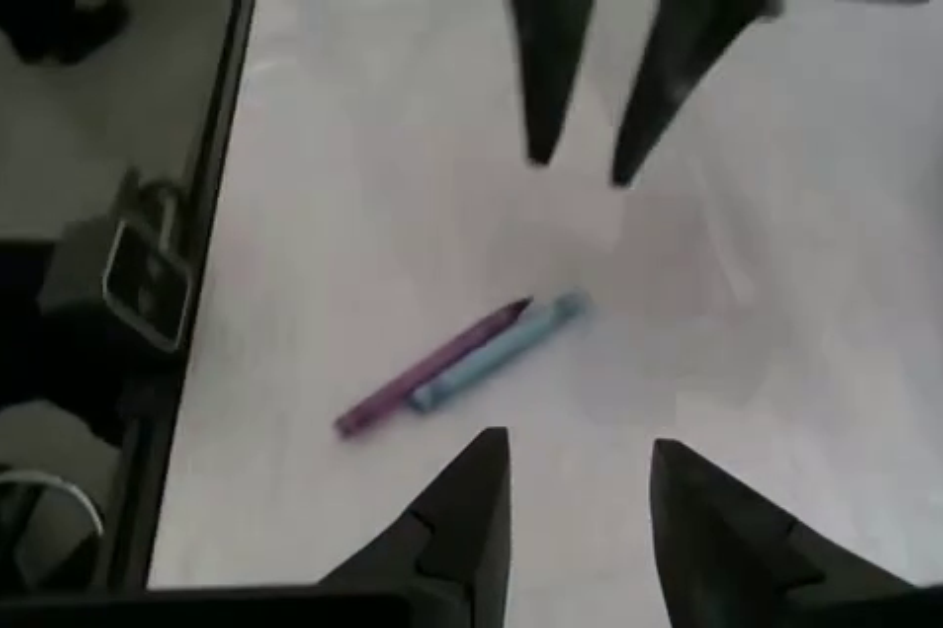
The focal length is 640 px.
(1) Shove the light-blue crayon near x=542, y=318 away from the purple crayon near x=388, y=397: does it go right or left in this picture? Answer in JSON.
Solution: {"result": "right"}
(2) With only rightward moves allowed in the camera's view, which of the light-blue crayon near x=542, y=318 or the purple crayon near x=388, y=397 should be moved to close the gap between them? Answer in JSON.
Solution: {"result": "the purple crayon"}
